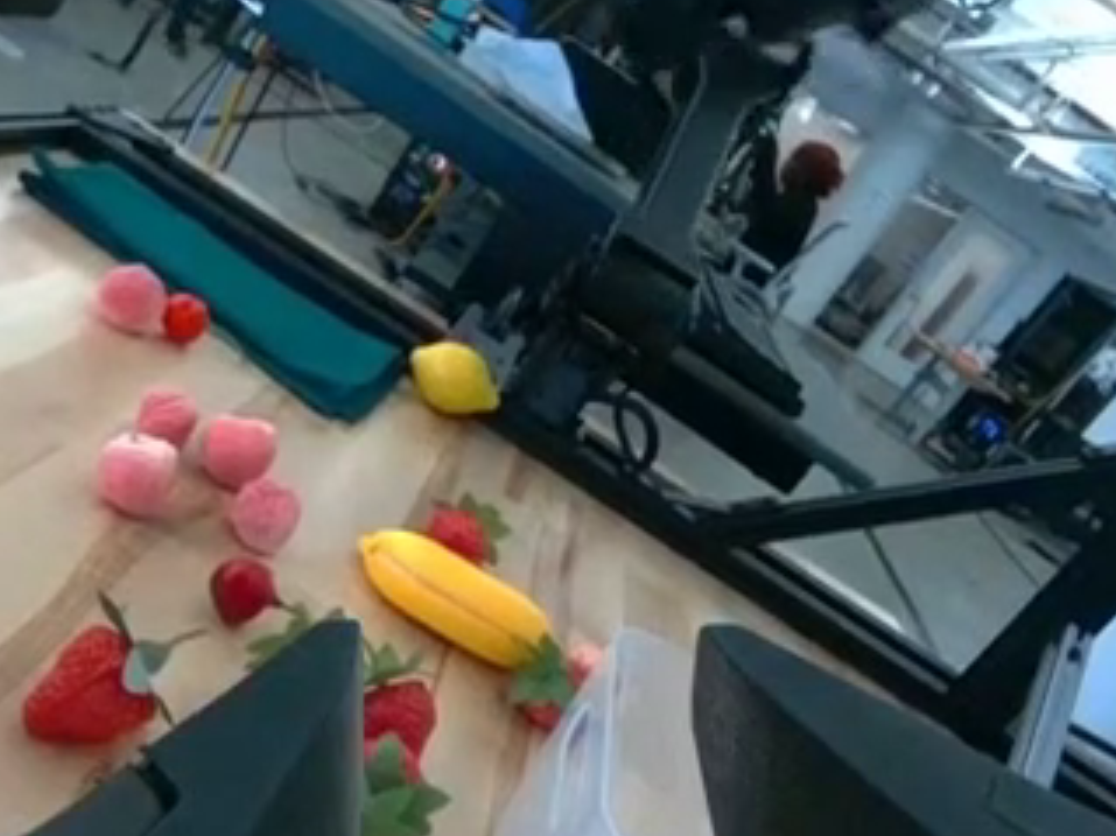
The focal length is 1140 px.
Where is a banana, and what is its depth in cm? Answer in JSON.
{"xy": [456, 599], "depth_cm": 42.1}
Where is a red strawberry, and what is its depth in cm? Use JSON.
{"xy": [246, 596], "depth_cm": 35.6}
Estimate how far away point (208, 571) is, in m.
0.364
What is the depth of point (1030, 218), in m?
3.805
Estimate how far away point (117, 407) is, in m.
0.415
